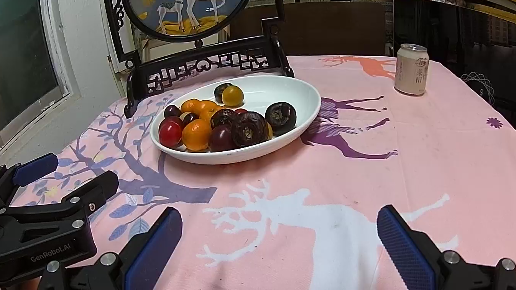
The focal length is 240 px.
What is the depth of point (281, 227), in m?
0.200
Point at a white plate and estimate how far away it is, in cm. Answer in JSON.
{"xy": [262, 90], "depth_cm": 42.3}
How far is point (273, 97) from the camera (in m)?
0.406
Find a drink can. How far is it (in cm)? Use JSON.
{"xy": [413, 59], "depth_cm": 35.5}
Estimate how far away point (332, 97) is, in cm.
39.7
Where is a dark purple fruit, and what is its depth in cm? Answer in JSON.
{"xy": [249, 127], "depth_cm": 24.4}
